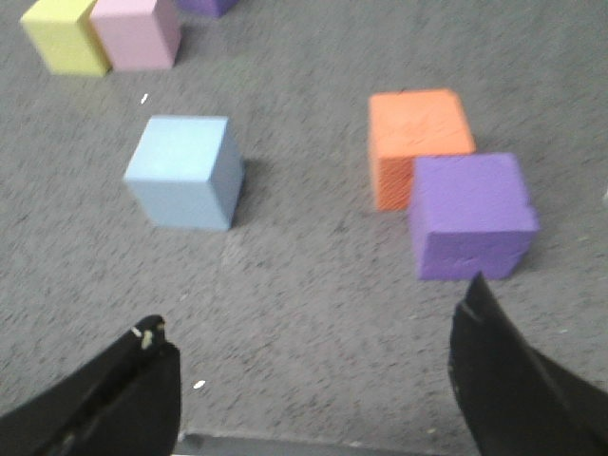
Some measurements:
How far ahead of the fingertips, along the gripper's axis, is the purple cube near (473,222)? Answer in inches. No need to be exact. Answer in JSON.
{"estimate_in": 6}
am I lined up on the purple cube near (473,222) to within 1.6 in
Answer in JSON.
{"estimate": false}
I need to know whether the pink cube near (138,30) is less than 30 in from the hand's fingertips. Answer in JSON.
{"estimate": true}
